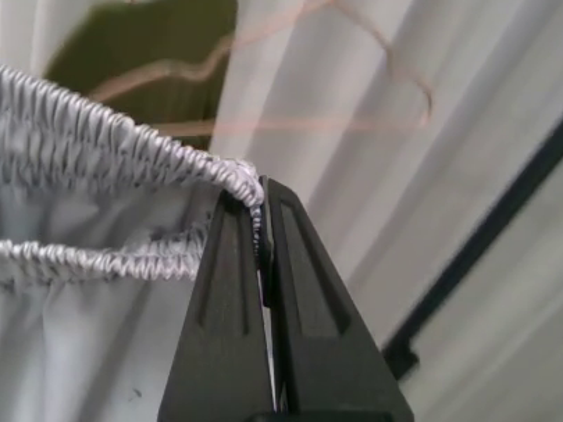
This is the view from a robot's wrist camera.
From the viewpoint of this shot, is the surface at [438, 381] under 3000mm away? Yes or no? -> yes
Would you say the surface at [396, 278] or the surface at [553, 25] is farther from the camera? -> surface at [396, 278]
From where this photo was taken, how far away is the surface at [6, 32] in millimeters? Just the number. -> 1171
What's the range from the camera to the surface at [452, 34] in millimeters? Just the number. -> 912
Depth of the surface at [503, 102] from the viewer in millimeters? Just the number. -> 953
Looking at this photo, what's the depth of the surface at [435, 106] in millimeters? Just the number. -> 967
